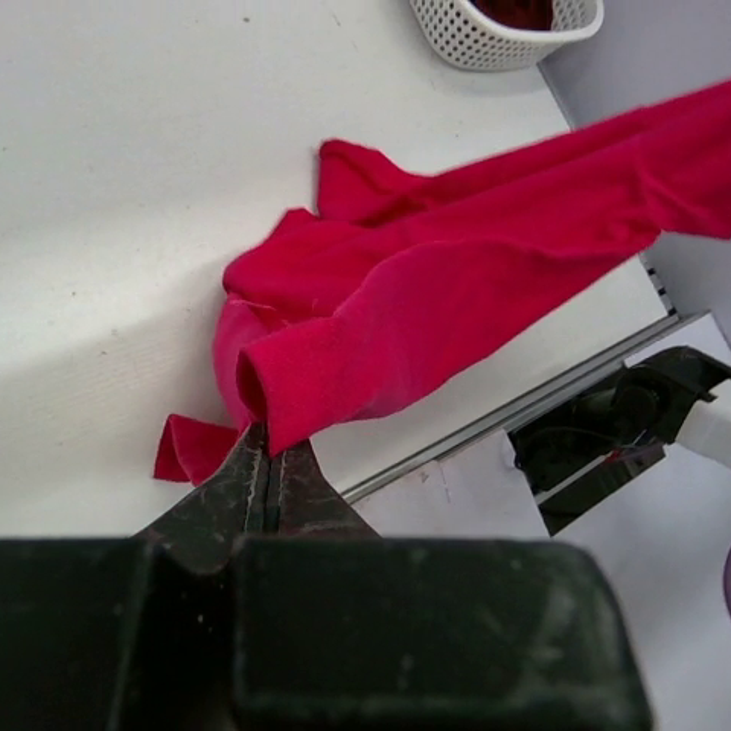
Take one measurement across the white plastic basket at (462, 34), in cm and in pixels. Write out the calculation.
Real size ~ 19.5 cm
Opposite edges: (425, 35), (591, 35)
Apparent size = 591 - 425 = 166 px
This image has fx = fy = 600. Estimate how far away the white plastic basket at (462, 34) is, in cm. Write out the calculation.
Depth = focal length * real size / apparent size = 600 * 19.5 / 166 = 70.5 cm
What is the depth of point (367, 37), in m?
0.682
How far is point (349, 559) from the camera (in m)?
0.034
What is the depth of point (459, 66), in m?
0.719
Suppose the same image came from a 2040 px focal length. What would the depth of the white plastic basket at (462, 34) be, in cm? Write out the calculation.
Depth = focal length * real size / apparent size = 2040 * 19.5 / 166 = 239.6 cm
